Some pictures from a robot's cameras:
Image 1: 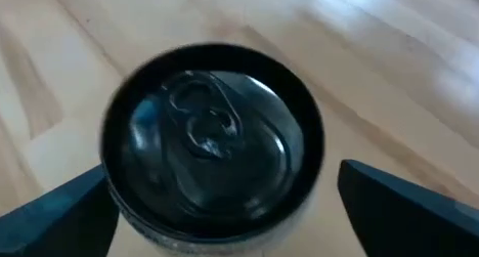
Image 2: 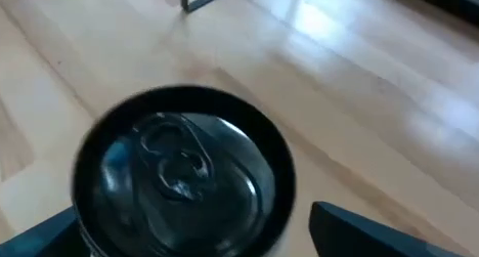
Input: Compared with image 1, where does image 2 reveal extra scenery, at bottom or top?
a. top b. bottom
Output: a
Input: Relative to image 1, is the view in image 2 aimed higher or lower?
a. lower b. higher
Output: b
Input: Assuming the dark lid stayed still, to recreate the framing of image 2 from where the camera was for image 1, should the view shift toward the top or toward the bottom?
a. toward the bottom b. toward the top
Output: b
